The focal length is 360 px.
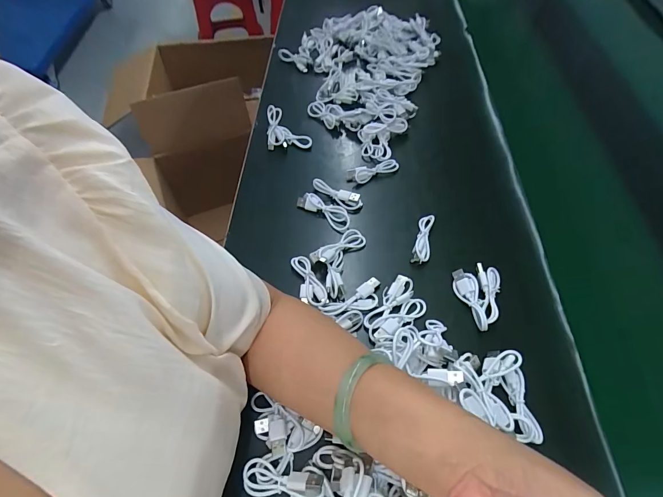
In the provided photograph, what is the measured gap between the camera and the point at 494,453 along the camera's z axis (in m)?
0.210

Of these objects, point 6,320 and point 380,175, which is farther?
point 380,175

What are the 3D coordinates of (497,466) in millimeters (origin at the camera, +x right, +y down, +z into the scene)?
(95, 125, 205)

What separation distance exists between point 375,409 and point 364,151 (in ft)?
1.243

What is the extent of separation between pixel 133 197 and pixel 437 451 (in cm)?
22.5

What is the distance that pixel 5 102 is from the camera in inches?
5.55

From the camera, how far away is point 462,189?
474mm

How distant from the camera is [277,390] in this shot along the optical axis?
0.288 metres

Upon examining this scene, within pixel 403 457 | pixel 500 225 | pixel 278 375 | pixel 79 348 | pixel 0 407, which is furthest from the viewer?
pixel 500 225

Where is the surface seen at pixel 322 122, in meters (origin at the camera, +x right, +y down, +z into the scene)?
(-0.014, -0.197, 0.558)

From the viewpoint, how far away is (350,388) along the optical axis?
0.820 ft

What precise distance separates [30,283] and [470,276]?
37.6 cm

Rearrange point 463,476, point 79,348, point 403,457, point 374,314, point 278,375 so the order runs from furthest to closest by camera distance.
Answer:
point 374,314 > point 278,375 > point 403,457 > point 463,476 > point 79,348

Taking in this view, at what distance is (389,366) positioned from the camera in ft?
0.884

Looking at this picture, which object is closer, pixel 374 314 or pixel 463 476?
pixel 463 476

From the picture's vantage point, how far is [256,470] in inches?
12.03

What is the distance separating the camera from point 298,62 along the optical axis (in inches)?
25.27

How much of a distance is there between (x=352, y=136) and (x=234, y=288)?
371 millimetres

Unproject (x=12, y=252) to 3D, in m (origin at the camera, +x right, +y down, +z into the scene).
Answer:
(-0.120, 0.001, 0.134)

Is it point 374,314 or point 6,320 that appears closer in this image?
point 6,320

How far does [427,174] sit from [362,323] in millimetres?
240

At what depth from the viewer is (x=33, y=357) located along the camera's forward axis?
143 millimetres

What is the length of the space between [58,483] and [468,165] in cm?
50.1
